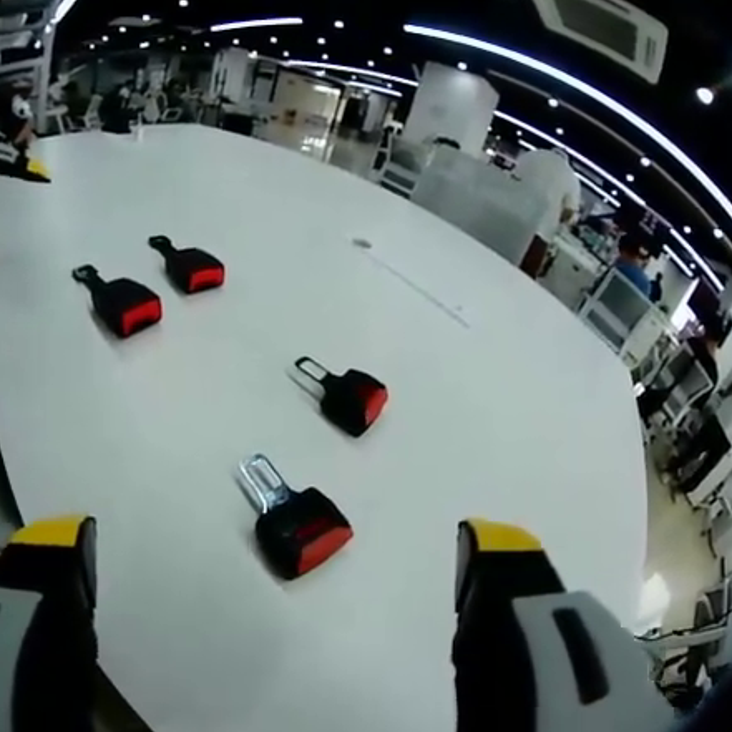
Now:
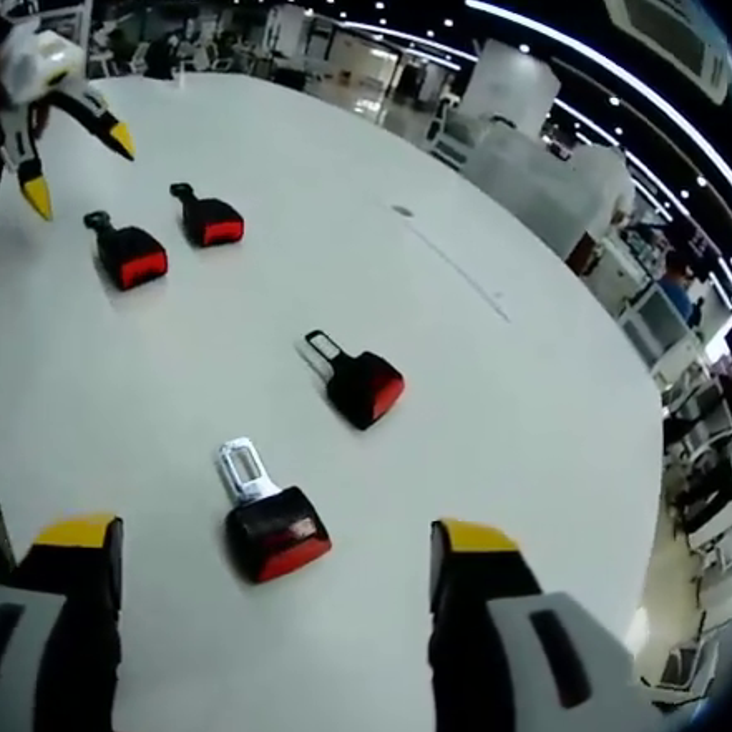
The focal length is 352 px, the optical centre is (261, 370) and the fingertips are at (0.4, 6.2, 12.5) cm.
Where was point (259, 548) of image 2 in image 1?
[292, 546]
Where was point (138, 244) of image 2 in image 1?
[131, 294]
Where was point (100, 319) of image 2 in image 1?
[105, 365]
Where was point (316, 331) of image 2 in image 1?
[303, 357]
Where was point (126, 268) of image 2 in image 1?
[126, 316]
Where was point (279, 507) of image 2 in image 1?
[303, 508]
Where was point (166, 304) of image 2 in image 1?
[165, 347]
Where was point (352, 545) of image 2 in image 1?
[369, 535]
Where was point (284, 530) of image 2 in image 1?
[312, 527]
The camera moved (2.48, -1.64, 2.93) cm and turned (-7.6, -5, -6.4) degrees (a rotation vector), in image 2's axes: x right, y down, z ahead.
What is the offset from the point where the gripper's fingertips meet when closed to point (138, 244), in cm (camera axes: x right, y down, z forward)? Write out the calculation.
Same point in image 1: (131, 294)
Lens distortion: too large to triangulate
Depth ≈ 28.3 cm
Right of the camera ≈ -10.8 cm
Down from the camera ≈ -11.1 cm
Offset = (right, down, depth) - fingertips = (-10.8, -11.1, 28.3) - (0.4, 6.2, 12.5) = (-11.2, -17.3, 15.8) cm
Between the fingers? no
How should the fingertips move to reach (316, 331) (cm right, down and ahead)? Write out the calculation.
Same point in image 1: (303, 357)
Lens distortion: small
With the camera's turn undone = (303, 357) rotated by (7.6, 5, 6.4) degrees = (339, 316)
Shift in x = 339 - 316 = 23 px
Pixels from centre = 339 - 261 = 78 px
Depth = (focal length × move right - pixels from centre × move ahead) / shift = (352 × 2.48 - 78 × 2.93) / 23 = (872.96 - 228.54) / 23 = 644.42 / 23 = 28.0 cm
Right of the camera = (x - centre x) × depth / focal length = (316 - 261) × 28.0 / 352 = 4.4 cm
Down from the camera = (y - centre y) × depth / focal length = (331 - 370) × 28.0 / 352 = -3.1 cm
Offset = (right, down, depth) - fingertips = (4.4, -3.1, 28.0) - (0.4, 6.2, 12.5) = (4.0, -9.3, 15.5) cm
Between the fingers? no
